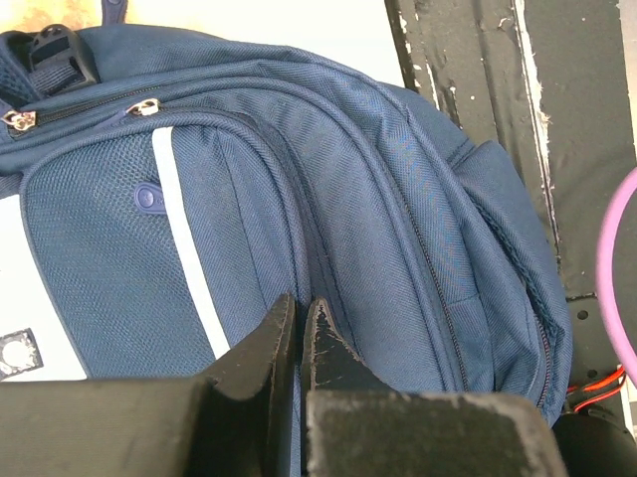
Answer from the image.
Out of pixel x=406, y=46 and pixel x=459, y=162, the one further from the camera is pixel x=406, y=46.
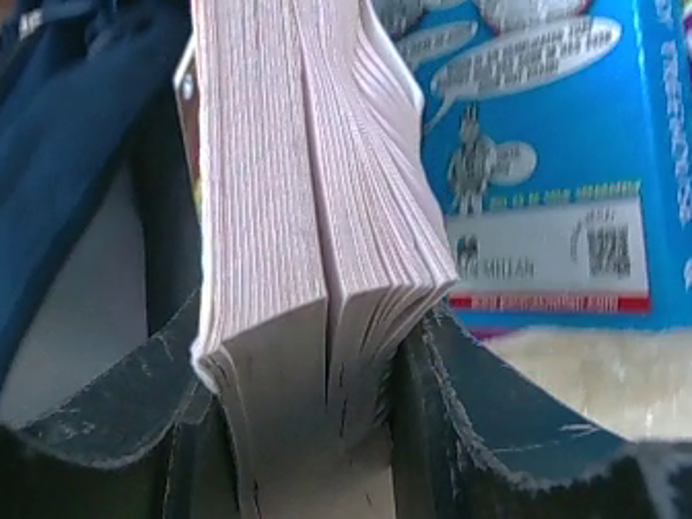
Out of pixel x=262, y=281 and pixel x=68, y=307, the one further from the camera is pixel x=68, y=307.
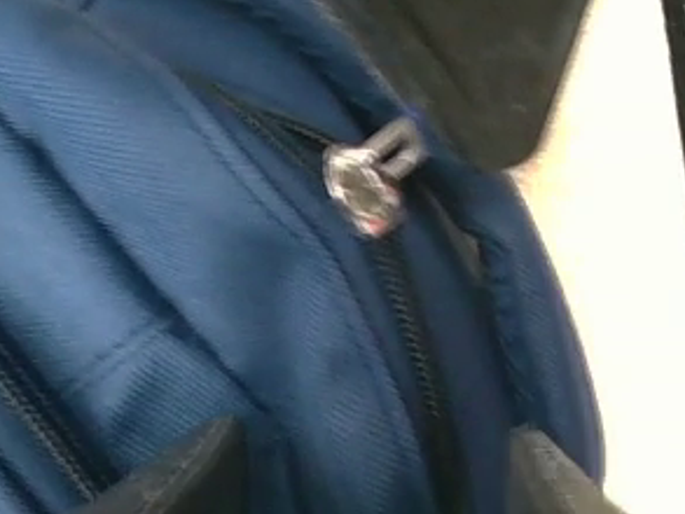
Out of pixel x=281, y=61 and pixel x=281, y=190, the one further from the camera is pixel x=281, y=61.
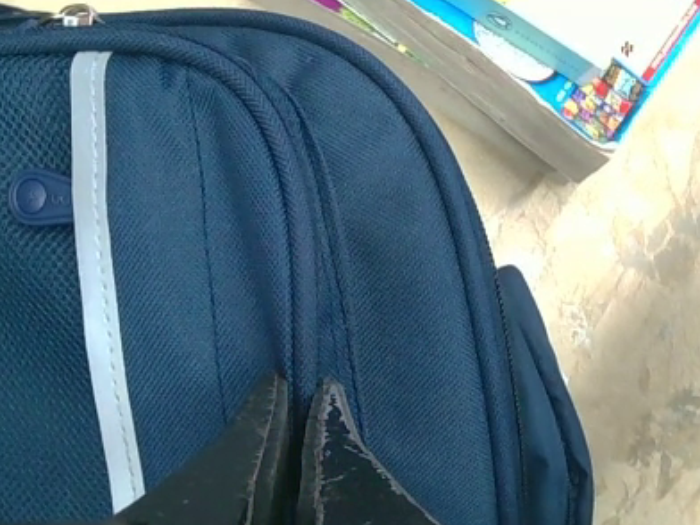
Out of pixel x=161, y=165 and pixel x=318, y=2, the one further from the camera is pixel x=318, y=2.
